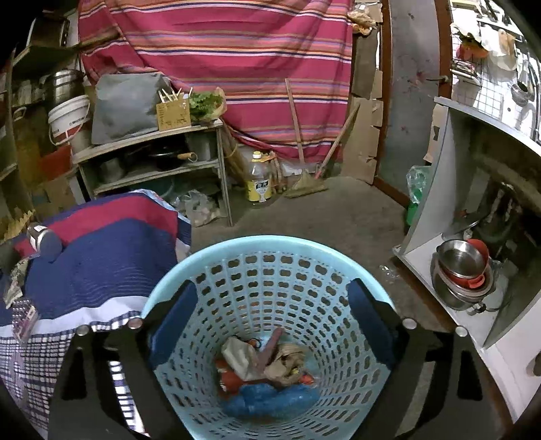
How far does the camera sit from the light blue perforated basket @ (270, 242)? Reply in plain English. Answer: The depth of the light blue perforated basket @ (270, 242) is 26.0cm.
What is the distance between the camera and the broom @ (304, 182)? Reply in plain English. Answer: The camera sees the broom @ (304, 182) at a depth of 142.6cm.
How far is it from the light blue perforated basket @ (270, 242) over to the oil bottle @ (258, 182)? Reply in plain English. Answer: Measured in 3D, the distance from the light blue perforated basket @ (270, 242) to the oil bottle @ (258, 182) is 97.7cm.
